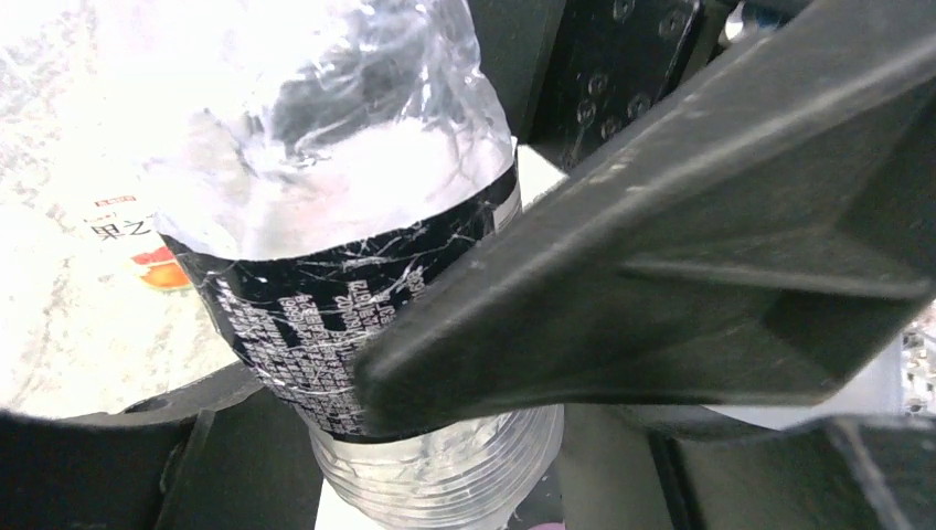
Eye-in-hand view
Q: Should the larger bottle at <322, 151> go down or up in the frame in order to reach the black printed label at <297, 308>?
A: down
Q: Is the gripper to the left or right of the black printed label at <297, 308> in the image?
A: right
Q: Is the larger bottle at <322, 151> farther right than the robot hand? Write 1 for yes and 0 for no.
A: 0
